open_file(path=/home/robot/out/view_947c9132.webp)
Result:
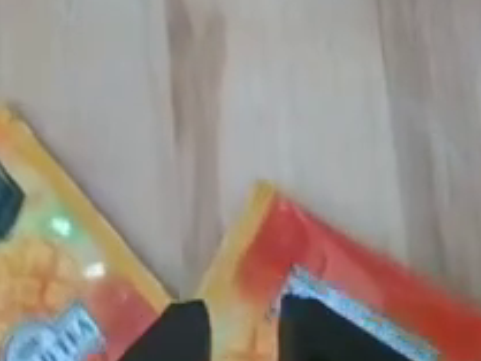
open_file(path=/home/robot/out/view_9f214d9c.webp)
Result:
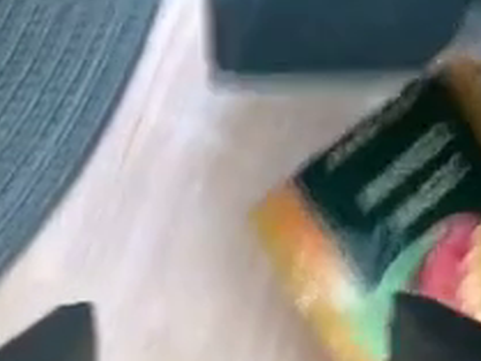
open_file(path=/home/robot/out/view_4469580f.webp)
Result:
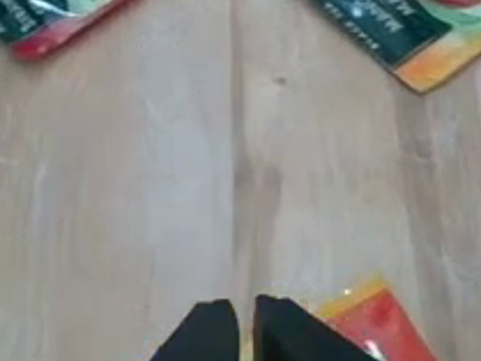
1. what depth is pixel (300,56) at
0.24 metres
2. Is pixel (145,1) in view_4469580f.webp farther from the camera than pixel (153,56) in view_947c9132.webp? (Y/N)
Y
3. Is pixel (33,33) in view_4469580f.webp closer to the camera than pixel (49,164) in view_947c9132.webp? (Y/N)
N
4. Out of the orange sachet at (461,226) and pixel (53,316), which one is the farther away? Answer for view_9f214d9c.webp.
the orange sachet at (461,226)
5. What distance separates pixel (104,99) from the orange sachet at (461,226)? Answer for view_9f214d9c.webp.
0.08 metres
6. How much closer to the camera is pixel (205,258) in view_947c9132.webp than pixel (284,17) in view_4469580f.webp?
0.08 metres
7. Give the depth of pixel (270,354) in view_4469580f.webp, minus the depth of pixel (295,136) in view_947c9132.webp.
-0.07 metres
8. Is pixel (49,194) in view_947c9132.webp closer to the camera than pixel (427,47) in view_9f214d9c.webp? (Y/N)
N
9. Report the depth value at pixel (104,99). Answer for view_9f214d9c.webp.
0.16 metres
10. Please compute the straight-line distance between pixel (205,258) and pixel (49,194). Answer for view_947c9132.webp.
0.04 metres
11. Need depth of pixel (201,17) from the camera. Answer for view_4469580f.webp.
0.25 metres
